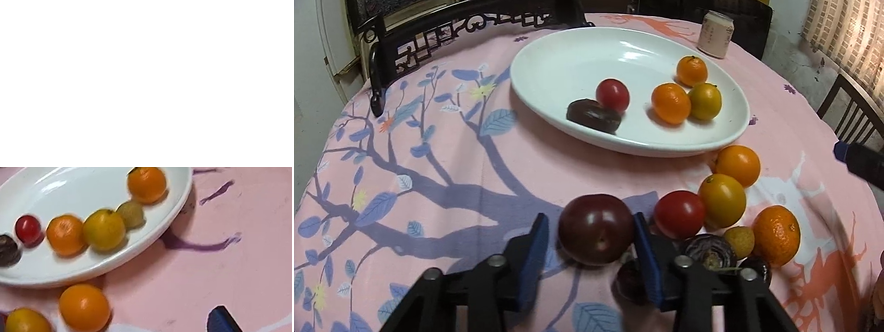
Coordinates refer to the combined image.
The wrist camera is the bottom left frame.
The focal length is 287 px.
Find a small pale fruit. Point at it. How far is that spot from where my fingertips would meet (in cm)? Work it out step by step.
Where the fingertips would meet: at (110, 312), depth ≈ 12.9 cm
Small pale fruit: at (129, 213), depth ≈ 25.3 cm
Forward = object depth - fingertip depth = 25.3 - 12.9 = 12.4 cm
Right of the fingertips ≈ 1.8 cm
Down from the fingertips ≈ -5.4 cm
Straight-line distance = √(forward² + right² + down²) = √(12.4² + 1.8² + (-5.4)²) = 13.6 cm
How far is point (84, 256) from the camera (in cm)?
26.2
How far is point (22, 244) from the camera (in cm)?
30.5
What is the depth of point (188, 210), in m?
0.273
